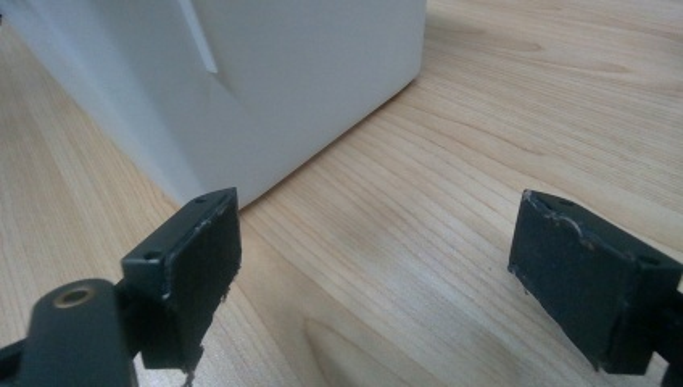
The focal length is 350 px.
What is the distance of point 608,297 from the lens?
0.065 meters

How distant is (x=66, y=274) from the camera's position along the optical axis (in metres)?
0.148

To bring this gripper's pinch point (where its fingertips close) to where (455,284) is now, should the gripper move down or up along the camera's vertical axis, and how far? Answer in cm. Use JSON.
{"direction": "down", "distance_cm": 2.6}

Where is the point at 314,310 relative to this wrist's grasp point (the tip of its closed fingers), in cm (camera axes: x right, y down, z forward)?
(-1.8, 3.5, 1.3)

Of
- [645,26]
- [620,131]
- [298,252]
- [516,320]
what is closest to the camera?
[516,320]

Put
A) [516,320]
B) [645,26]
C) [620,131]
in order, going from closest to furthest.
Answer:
[516,320] → [620,131] → [645,26]

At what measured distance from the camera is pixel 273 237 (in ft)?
0.489

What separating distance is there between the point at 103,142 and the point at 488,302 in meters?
0.226

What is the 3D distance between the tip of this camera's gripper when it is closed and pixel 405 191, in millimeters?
50

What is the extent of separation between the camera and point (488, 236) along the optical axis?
0.137m

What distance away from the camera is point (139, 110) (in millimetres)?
105

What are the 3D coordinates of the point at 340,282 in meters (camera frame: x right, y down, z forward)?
(0.000, 0.034, 0.131)

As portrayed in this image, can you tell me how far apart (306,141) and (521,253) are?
103mm

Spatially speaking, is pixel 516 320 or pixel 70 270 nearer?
pixel 516 320

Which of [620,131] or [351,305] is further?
[620,131]

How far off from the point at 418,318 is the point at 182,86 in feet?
0.351

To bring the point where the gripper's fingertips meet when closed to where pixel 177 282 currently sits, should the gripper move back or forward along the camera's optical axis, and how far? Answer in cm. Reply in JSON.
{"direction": "back", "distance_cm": 4.7}

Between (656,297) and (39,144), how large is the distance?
0.970 ft

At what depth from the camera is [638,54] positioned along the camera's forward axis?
209 mm

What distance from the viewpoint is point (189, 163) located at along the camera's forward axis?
12.3cm

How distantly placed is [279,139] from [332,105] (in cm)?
3.2

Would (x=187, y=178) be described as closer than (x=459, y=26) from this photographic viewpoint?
Yes

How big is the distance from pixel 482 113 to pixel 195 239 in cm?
16.6

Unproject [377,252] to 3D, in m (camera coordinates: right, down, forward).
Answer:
(0.014, 0.023, 0.138)

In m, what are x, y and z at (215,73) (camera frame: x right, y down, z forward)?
(-0.040, -0.038, 0.112)

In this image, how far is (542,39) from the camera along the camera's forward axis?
0.768 feet

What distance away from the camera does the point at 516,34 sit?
9.55 inches
